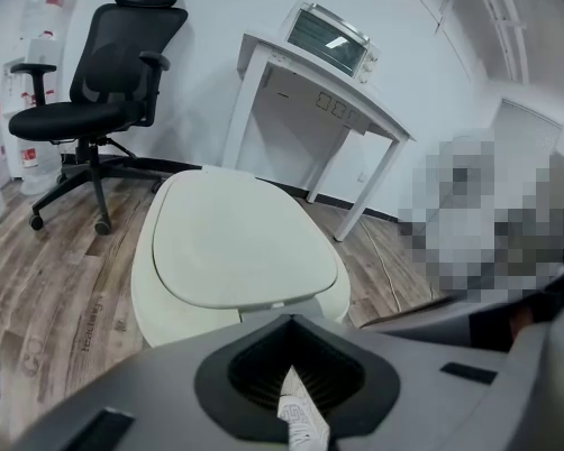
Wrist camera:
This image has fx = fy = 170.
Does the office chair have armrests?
Yes, it has armrests.
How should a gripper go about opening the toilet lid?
Get under the front edge of the lid and lift it gently, letting it swing up on its hinge.
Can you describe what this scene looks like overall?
A toilet with its lid closed stands on a wood-look floor in a room with white walls. Behind it are a black office chair and a white table with a small oven on top. The gripper fills the bottom of the view, and an area on the right is pixelated.
What is the distance between the camera and the point at (235, 244), in cm? Roughly is fine. Reply in plain English.
The point at (235, 244) sits about 15 cm away.
Find the distance between the white table at (318, 95) and the camera. Give it in cm. Roughly is fine. Reply in plain English.
It's about 70 cm away.
